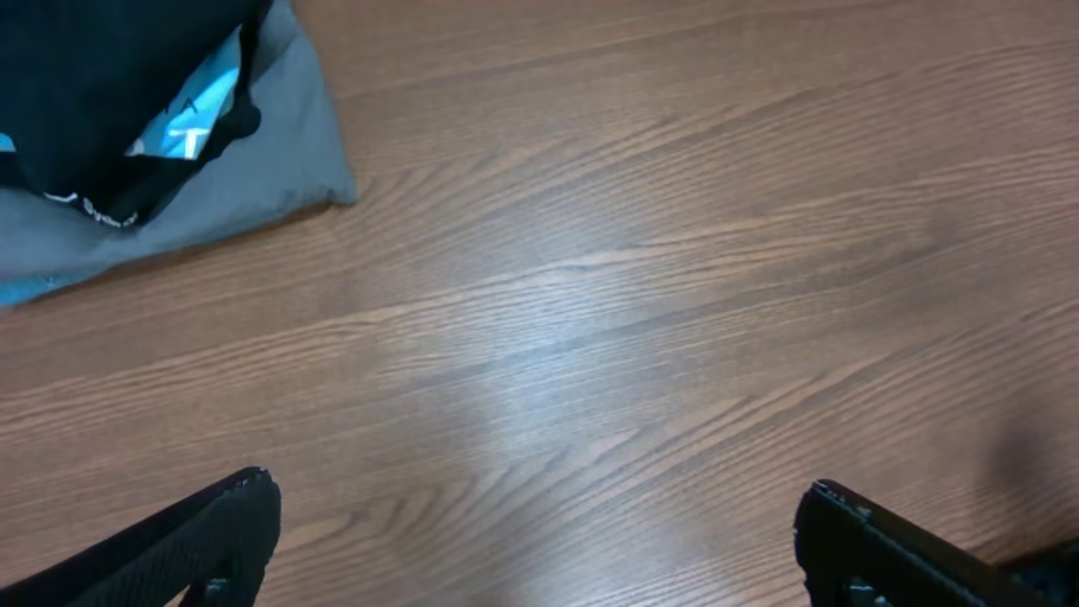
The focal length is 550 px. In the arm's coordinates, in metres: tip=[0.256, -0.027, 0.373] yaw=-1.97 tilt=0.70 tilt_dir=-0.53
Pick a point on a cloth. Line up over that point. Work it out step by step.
Cloth: pixel (279, 171)
Where the gripper would land: (488, 447)
Gap right in the picture ≈ -0.180 m
Gap up in the picture ≈ 0.217 m
Picture right, in the arm's axes = (cos(yaw), sin(yaw)) = (cos(-1.97), sin(-1.97)) = (-0.389, -0.921)
Picture up, in the arm's axes = (-sin(yaw), cos(yaw)) = (0.921, -0.389)
Move = gap right × picture right + gap up × picture up = -0.180 × (-0.389, -0.921) + 0.217 × (0.921, -0.389) = (0.270, 0.081) m
Goal = tip + move = (0.256, -0.027) + (0.270, 0.081) = (0.526, 0.054) m
Distance to move = √(0.270² + 0.081²) = 0.282 m
Lined up before the move (within 0.02 m)? 0.282 ≥ 0.02, so no
